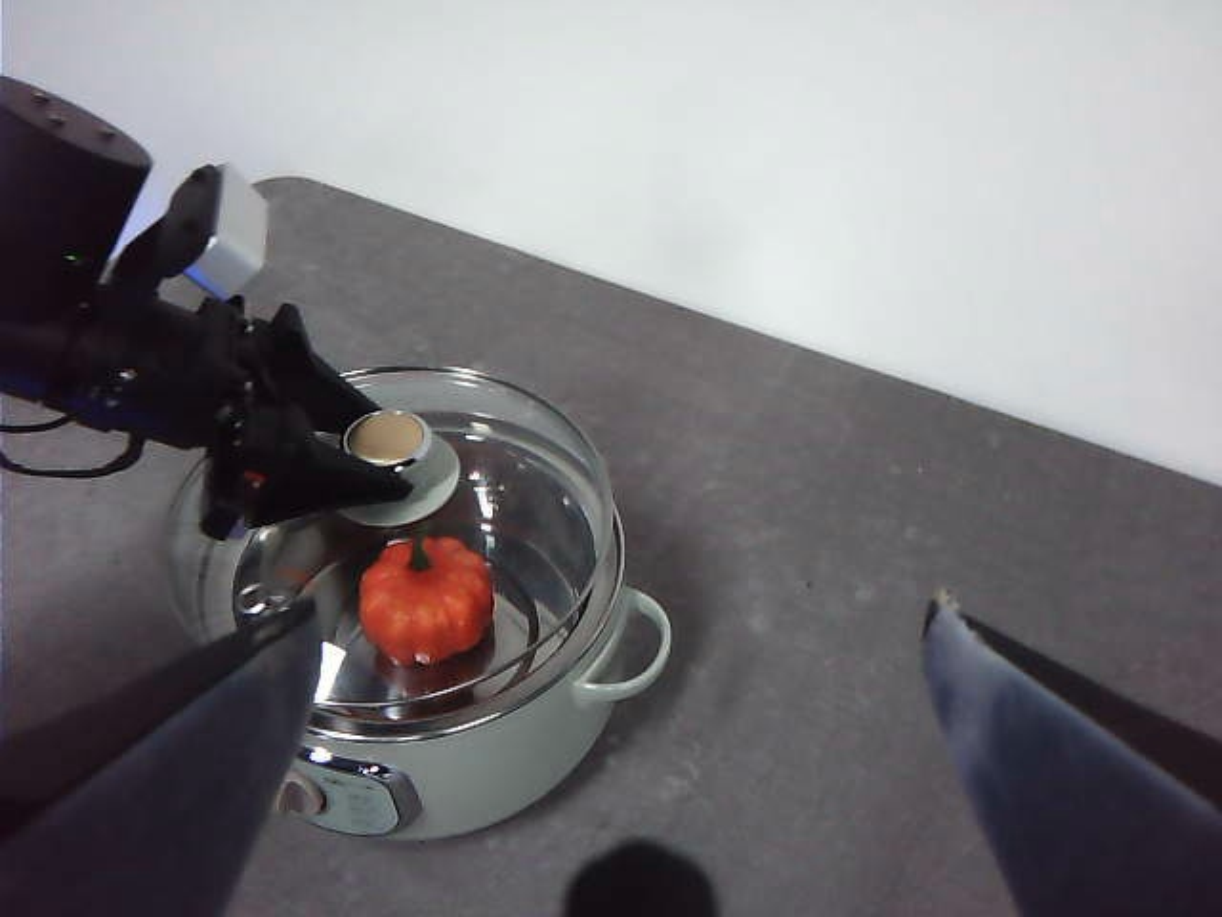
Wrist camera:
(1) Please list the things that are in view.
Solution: Pot, clear lid, pumpkin, robotic arm, gripper fingers, grey surface, white wall
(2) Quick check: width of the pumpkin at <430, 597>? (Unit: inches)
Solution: about 3.2 inches
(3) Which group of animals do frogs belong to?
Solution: Frogs are amphibians.
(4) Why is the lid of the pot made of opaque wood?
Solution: The lid is not opaque wood; it is transparent.
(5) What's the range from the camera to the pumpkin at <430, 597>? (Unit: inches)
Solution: about 20.3 inches
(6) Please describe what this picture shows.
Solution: A black robotic arm grips the knob of a clear lid at a pale electric pot holding an orange-red pumpkin, on a grey surface, with another gripper's fingers in the foreground.
